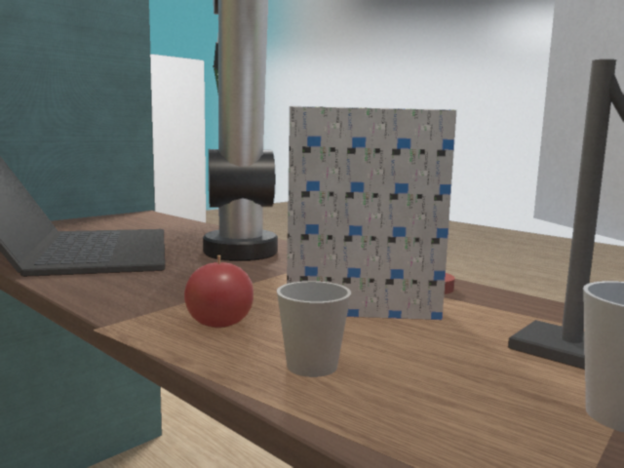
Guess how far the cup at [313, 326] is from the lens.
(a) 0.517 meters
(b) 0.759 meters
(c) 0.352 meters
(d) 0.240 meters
a
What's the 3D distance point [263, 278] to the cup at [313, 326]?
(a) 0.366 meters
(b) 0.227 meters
a
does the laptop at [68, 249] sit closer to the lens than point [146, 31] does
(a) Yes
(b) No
a
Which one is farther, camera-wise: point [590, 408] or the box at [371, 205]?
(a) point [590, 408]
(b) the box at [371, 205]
b
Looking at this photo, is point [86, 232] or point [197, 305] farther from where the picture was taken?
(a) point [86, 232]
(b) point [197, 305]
a
